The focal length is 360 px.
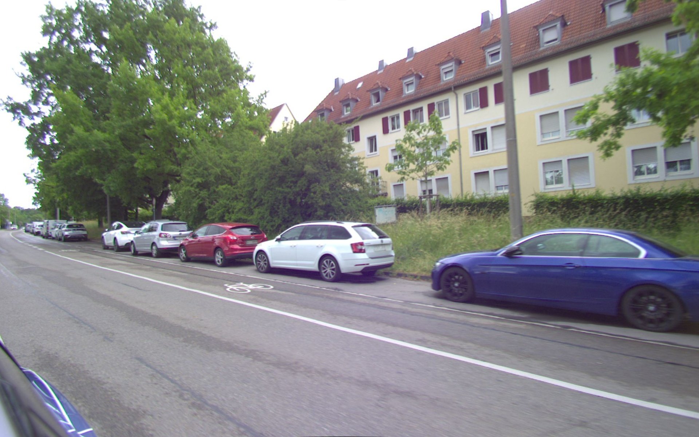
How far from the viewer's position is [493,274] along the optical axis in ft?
20.2

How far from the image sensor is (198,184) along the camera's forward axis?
66.8 feet

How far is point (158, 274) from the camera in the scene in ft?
33.5

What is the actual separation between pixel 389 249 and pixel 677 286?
5483mm

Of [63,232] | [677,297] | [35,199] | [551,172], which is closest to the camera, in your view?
[677,297]

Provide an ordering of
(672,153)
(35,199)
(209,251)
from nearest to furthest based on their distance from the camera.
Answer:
(209,251)
(672,153)
(35,199)

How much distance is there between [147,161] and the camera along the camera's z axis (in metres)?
22.9

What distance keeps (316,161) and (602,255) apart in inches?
468

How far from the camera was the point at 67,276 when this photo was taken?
1011 centimetres

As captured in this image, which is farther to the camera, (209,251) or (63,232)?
(63,232)

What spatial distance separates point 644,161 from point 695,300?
59.3 feet

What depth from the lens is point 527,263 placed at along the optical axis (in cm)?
577

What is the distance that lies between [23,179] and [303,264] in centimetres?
5262

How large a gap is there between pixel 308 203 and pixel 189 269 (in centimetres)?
671

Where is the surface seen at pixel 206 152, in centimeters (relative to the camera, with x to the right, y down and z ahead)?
(-817, -376, 2152)

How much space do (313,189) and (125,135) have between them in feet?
62.2

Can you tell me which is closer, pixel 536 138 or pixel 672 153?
pixel 672 153

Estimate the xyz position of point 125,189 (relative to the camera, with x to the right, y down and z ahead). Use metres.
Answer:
(-20.19, -2.46, 33.53)

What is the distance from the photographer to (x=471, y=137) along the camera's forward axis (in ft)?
80.5

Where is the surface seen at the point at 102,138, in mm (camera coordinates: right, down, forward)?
(-14518, -4597, 21830)

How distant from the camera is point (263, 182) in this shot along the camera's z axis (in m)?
15.1

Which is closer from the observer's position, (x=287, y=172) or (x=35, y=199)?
(x=287, y=172)

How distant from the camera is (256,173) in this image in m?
16.0
